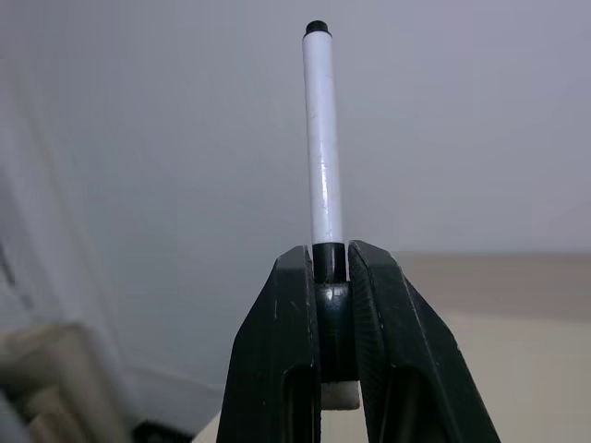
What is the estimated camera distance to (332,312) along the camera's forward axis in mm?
84

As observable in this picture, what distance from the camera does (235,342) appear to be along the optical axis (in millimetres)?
66

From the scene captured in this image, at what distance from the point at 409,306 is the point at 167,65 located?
85.1 centimetres

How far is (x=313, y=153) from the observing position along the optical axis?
0.343 ft

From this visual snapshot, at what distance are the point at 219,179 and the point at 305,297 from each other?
0.762 m

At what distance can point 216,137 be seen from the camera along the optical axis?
777 mm

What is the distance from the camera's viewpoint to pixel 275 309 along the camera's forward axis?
69 mm

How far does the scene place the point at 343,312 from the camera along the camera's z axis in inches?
3.30

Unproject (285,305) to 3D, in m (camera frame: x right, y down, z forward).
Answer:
(-0.002, 0.016, 0.069)

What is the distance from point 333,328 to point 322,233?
0.025 meters

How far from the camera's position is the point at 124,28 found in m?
0.795

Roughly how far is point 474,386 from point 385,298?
20mm

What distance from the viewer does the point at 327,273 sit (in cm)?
9.1

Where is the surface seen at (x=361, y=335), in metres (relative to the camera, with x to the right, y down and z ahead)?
(0.013, 0.023, 0.073)

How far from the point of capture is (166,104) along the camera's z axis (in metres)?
0.812

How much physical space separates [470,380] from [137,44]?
0.928 meters

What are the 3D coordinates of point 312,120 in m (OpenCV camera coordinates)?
(0.005, -0.030, 0.106)
